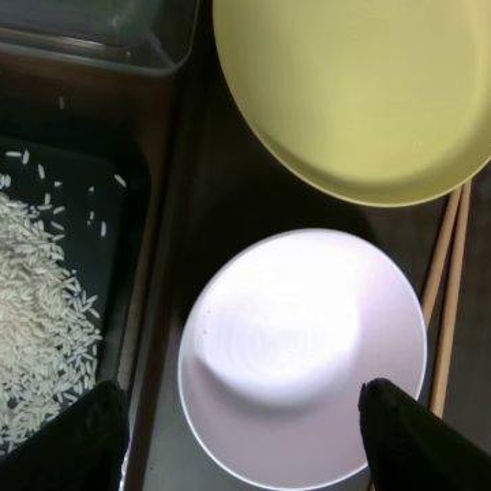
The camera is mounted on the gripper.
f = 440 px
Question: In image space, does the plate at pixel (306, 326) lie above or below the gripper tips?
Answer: above

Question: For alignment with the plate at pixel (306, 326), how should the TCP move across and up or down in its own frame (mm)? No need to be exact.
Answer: right 37 mm, down 76 mm

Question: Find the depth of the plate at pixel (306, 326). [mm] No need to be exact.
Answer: 245 mm

